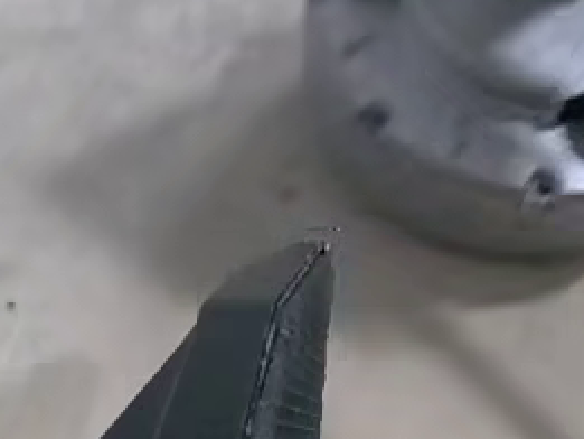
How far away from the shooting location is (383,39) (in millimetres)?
187

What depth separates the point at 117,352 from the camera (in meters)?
0.16

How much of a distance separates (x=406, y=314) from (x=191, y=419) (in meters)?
0.10

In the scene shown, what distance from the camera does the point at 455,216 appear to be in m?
0.18

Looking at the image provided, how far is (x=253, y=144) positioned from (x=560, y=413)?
89 mm

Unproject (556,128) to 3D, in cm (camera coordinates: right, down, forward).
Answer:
(5.3, -1.8, 17.2)

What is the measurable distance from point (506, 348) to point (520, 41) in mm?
62

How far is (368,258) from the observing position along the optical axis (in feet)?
0.59

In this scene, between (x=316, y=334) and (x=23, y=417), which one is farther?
(x=23, y=417)

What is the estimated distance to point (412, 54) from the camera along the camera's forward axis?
18.3cm

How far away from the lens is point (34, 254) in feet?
0.57

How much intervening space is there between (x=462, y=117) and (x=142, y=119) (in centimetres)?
7.3

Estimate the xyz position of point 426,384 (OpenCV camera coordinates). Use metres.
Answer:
(0.024, 0.030, 0.159)

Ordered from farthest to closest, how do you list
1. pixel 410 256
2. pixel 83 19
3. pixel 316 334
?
pixel 83 19, pixel 410 256, pixel 316 334

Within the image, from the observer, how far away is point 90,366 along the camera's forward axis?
158 mm

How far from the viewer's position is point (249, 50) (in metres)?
0.22

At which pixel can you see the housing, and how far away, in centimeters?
[457,108], 17.6 centimeters

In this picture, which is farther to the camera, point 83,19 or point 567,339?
point 83,19
